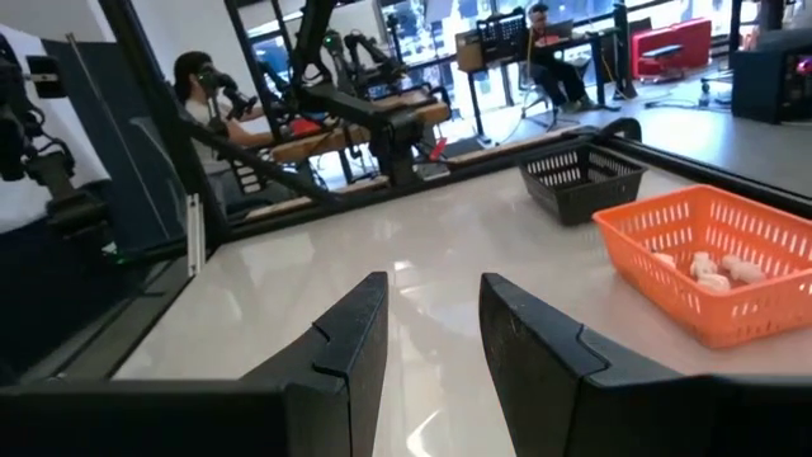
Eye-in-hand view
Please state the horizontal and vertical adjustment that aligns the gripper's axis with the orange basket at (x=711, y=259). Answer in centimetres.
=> 26.8 centimetres right, 10.3 centimetres down
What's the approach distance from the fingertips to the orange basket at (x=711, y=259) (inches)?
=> roughly 9.7 inches
